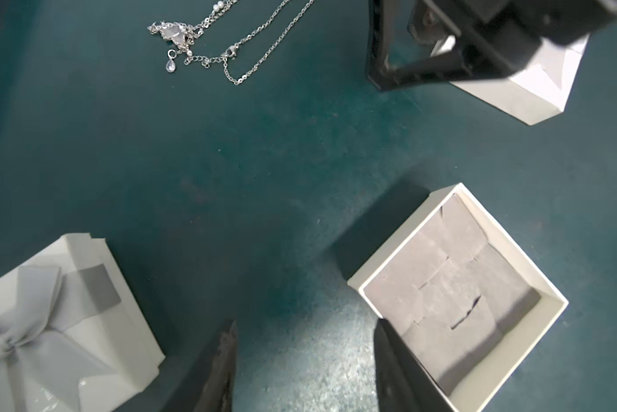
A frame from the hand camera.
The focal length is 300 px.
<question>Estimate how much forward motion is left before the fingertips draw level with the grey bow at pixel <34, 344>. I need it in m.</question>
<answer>0.018 metres</answer>
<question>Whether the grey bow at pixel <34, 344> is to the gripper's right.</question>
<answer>No</answer>
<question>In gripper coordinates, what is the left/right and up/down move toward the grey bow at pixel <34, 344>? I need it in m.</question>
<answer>0.111 metres to the left / 0.027 metres down</answer>
